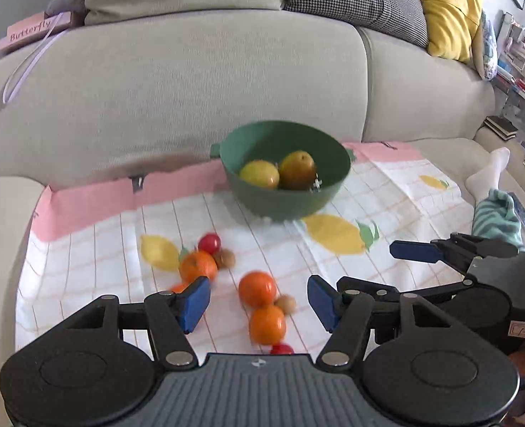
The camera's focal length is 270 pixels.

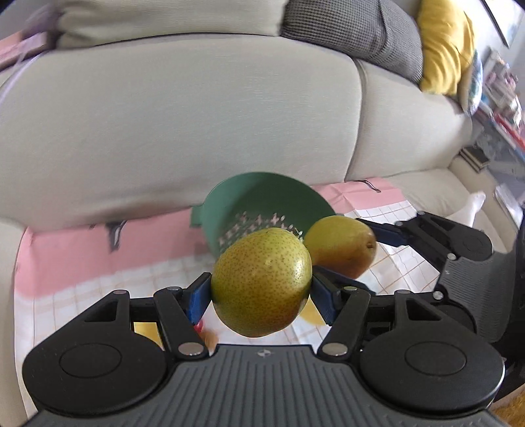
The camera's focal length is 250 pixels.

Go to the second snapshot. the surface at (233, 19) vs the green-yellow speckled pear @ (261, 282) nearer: the green-yellow speckled pear @ (261, 282)
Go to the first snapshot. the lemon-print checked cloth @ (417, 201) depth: 17.7 in
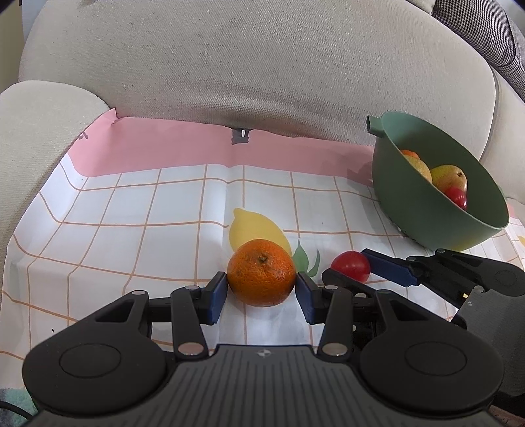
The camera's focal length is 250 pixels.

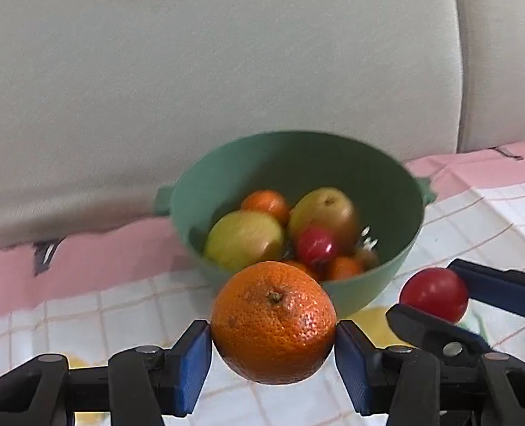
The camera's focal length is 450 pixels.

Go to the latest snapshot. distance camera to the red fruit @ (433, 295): 7.1 in
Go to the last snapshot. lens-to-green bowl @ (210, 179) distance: 15.2 in
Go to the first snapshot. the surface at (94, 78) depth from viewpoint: 13.5 in
